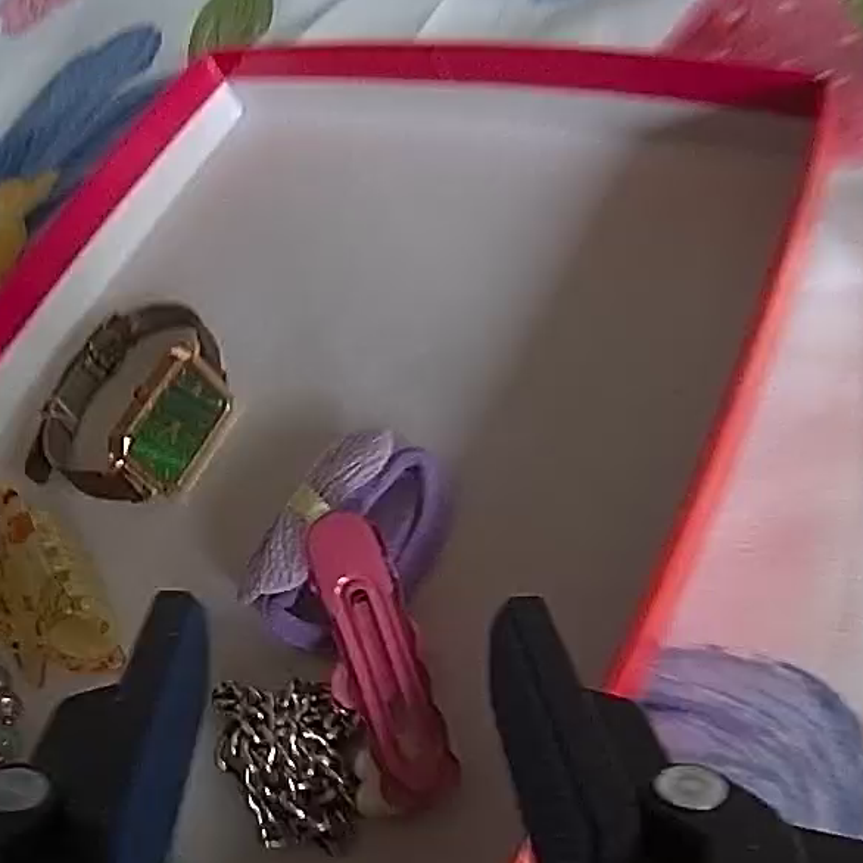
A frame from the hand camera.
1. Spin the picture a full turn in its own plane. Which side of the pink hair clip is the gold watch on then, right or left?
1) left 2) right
1
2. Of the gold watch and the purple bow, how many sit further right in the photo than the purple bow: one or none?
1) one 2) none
2
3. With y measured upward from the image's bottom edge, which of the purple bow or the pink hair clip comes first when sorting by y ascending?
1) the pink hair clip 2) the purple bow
1
